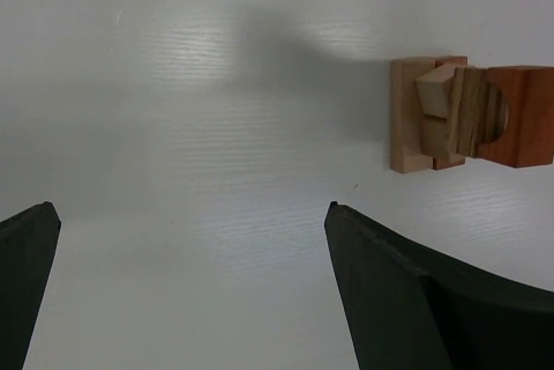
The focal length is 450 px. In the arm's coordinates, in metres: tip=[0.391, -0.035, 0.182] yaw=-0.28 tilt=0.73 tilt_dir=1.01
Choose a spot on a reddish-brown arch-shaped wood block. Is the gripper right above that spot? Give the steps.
Reddish-brown arch-shaped wood block: at (532, 89)
Where the gripper would land: (137, 141)
Error right in the image: about 0.220 m
Error up in the image: about 0.037 m
Image right, in the arm's axes = (cos(yaw), sin(yaw)) = (cos(-0.28), sin(-0.28)) = (0.961, -0.276)
Image up, in the arm's axes = (-sin(yaw), cos(yaw)) = (0.276, 0.961)
Move = error right * image right + error up * image up = 0.220 * (0.961, -0.276) + 0.037 * (0.276, 0.961) = (0.222, -0.025) m
Goal = tip + move = (0.391, -0.035) + (0.222, -0.025) = (0.613, -0.060) m
Length of the move = sqrt(0.222^2 + (-0.025)^2) = 0.223 m
Lined up (within 0.02 m)? 0.223 >= 0.02, so no
